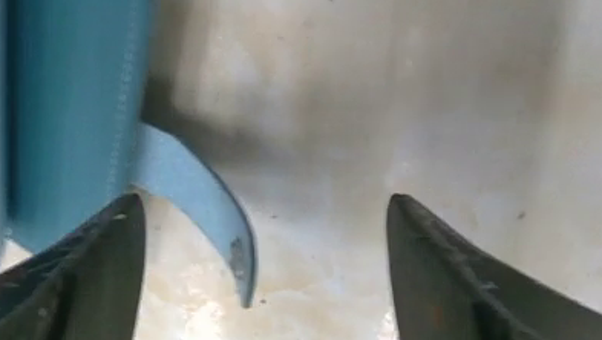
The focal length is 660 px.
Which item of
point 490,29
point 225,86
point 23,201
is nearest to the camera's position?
point 490,29

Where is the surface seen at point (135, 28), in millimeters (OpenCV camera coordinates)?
(-42, -36, 163)

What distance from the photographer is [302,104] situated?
174mm

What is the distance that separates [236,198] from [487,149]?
73 mm

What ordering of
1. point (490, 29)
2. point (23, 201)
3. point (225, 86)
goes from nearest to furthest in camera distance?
point (490, 29), point (225, 86), point (23, 201)

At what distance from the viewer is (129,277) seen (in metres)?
0.13

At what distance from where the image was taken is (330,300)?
0.652ft

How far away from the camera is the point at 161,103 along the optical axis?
0.19 m

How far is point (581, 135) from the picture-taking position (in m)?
0.15

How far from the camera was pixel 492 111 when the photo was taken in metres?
0.16

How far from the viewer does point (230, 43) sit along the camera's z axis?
174 mm

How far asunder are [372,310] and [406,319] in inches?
2.66

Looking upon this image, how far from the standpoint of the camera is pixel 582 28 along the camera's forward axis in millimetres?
144

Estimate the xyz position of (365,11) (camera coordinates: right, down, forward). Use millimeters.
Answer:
(16, -38, 158)

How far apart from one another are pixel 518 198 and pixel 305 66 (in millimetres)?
62

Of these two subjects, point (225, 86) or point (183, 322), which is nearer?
point (225, 86)

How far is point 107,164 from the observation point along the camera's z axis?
18.5cm

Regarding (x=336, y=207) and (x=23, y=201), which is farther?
(x=23, y=201)

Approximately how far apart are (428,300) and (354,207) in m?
0.07

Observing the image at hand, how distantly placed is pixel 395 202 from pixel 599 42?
57mm

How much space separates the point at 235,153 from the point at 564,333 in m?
0.12

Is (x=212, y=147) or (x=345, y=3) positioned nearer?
(x=345, y=3)

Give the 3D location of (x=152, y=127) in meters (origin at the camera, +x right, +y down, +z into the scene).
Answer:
(-0.042, -0.012, 0.184)
